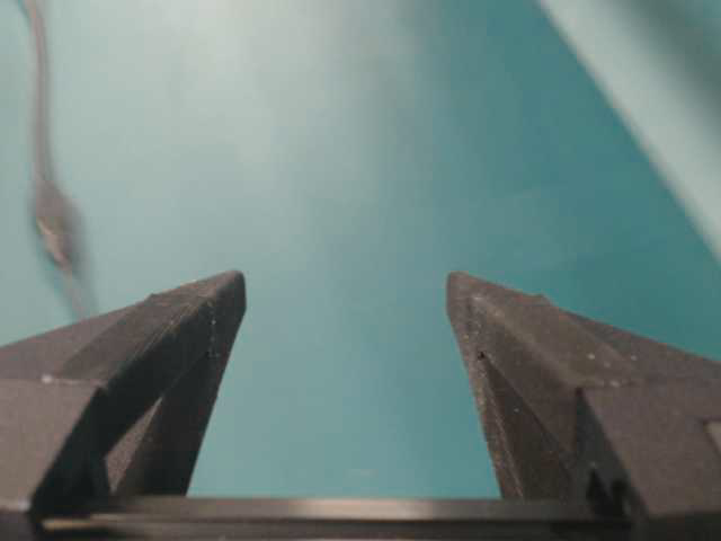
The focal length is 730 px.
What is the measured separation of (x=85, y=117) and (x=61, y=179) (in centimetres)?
4.7

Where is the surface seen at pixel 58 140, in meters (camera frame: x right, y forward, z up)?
(-0.163, 0.401, 0.077)

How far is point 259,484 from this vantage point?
0.329m

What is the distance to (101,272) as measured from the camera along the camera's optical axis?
1.204ft

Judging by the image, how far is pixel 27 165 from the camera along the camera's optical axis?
38.6 cm

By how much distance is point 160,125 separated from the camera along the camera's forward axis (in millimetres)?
427

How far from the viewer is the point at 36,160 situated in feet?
1.274

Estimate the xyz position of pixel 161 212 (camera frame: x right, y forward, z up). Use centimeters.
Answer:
(-10.5, 39.5, 3.7)

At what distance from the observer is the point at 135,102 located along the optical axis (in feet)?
1.416

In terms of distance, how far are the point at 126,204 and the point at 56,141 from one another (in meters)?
0.055

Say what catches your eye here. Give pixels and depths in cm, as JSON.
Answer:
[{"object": "USB", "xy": [53, 220], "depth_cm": 37.4}]

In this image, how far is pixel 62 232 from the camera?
37.2 cm

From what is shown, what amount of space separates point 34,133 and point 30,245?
0.236 feet

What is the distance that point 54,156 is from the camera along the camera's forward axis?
39.4 centimetres

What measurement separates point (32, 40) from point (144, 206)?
0.137 metres
